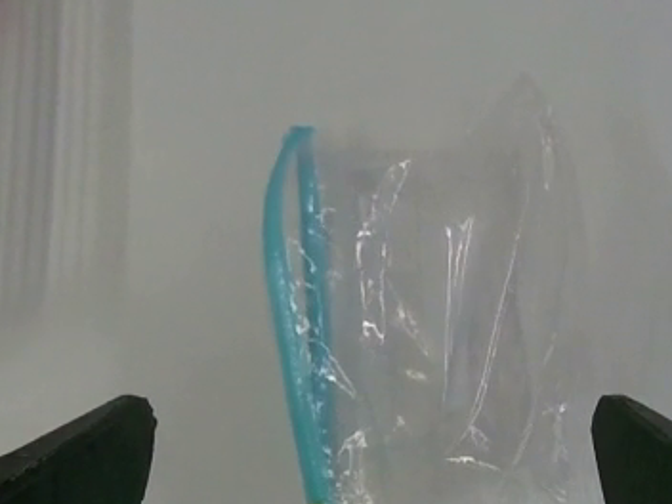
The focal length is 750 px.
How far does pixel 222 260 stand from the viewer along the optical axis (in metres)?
0.44

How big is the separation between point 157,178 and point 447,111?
0.586 ft

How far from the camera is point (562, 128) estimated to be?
0.43 meters

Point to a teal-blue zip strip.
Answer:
(294, 340)

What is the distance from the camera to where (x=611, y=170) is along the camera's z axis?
418 millimetres

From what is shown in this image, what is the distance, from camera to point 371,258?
42.2 cm

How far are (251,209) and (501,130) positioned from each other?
0.15m

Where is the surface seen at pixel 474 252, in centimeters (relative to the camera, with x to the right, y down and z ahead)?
(7.7, 0.1, 41.3)

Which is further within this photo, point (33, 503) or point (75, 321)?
point (75, 321)

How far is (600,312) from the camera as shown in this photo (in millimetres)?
390

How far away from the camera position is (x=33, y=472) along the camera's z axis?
3.94 inches

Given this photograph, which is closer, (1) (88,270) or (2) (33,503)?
(2) (33,503)

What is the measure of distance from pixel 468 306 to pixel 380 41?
7.11 inches

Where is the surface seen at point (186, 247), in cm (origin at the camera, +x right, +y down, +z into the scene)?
(-8.6, -0.2, 44.4)

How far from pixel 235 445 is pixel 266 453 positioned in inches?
0.68

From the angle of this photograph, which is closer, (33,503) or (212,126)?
(33,503)

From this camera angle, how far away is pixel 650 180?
413mm

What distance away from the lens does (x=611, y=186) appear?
41.5cm
